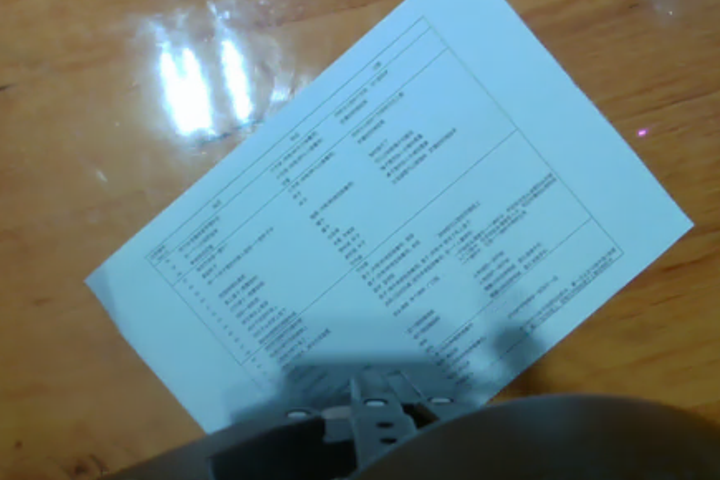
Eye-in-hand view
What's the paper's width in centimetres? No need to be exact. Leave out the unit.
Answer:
21
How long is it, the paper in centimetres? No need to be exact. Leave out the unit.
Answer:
30
